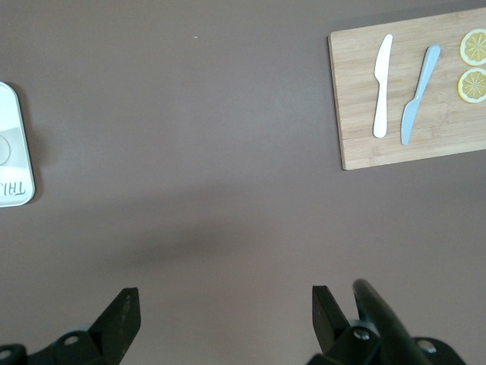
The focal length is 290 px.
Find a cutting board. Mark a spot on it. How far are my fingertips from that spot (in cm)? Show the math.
Where the fingertips would meet: at (225, 290), depth ≈ 16.4 cm
Cutting board: at (357, 106), depth ≈ 51.3 cm
Forward = object depth - fingertip depth = 51.3 - 16.4 = 34.9 cm
Right of the fingertips ≈ 20.8 cm
Down from the fingertips ≈ -19.5 cm
Straight-line distance = sqrt(forward^2 + right^2 + down^2) = sqrt(34.9^2 + 20.8^2 + (-19.5)^2) = 45.1 cm
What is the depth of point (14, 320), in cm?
57.0
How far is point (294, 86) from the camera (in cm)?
52.1
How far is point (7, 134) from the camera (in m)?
0.522
